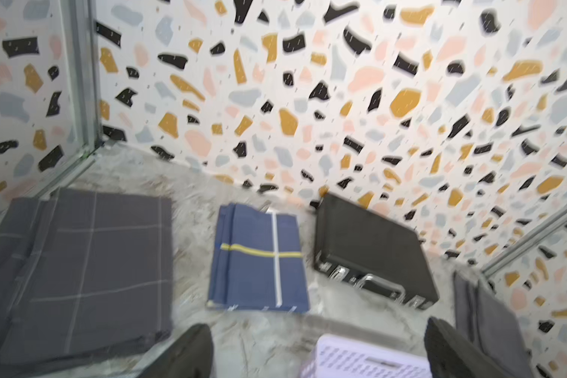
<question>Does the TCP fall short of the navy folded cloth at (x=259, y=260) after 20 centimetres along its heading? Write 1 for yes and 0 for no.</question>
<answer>1</answer>
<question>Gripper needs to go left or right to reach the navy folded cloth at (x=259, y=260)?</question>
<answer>left</answer>
